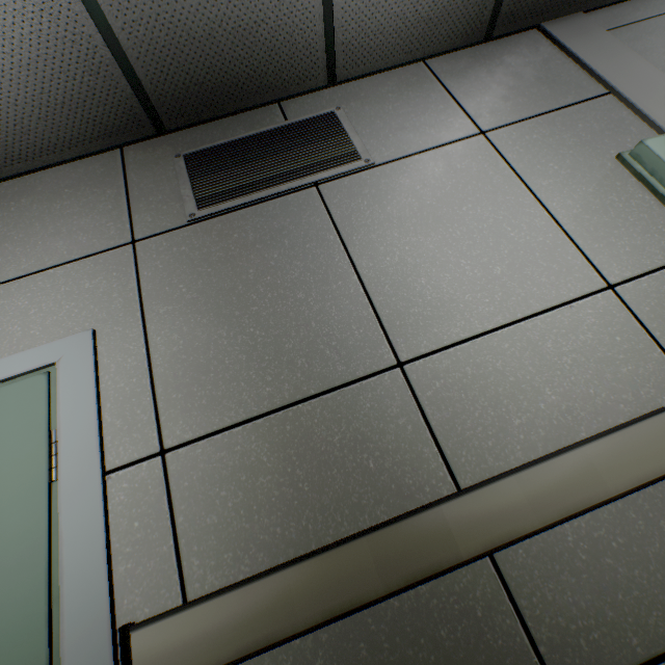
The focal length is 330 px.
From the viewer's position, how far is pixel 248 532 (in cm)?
107

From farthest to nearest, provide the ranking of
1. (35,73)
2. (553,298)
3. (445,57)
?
(445,57)
(35,73)
(553,298)

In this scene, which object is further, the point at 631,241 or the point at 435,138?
the point at 435,138

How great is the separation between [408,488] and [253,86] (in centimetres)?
209

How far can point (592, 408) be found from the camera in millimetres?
1159

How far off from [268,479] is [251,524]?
0.14 meters

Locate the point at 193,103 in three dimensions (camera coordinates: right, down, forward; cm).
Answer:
(-74, -122, 177)

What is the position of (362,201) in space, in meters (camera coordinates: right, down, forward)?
(0.14, -0.63, 1.60)

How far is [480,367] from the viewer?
4.07 feet

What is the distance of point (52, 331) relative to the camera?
141cm

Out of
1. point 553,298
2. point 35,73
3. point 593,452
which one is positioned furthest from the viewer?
point 35,73

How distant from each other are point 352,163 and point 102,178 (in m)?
1.33

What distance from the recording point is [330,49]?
5.86ft

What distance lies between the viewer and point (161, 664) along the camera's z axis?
2.99ft

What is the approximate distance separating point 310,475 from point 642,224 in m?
1.75

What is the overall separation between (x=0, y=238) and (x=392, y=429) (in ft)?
6.78

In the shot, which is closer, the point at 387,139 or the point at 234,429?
the point at 234,429

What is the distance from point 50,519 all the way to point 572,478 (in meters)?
1.70

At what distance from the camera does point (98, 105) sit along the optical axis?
164cm

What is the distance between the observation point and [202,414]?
1231 mm

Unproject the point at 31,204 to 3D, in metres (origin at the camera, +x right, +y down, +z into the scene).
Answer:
(-1.55, -0.66, 1.72)

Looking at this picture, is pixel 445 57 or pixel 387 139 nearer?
pixel 387 139

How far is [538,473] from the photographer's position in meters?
1.04
